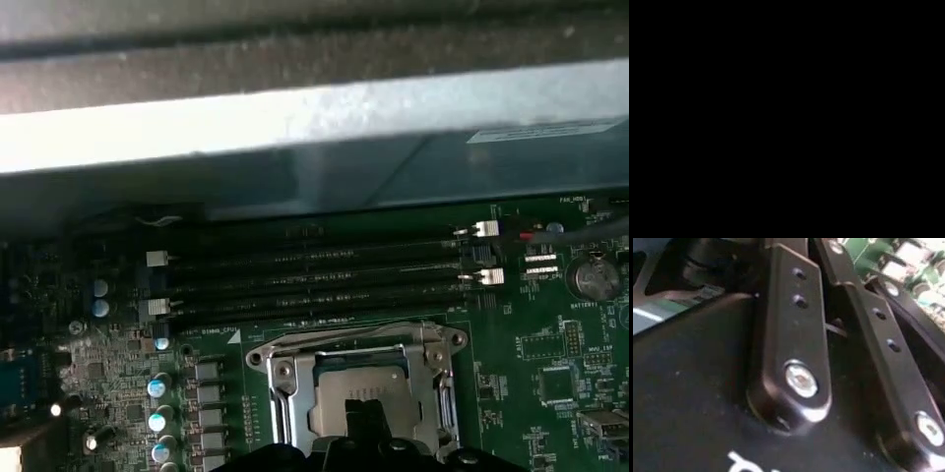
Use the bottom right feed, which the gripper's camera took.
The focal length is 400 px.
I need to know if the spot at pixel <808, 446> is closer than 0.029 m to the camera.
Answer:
No
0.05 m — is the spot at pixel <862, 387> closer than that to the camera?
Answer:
No
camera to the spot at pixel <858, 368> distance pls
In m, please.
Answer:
Around 0.085 m.
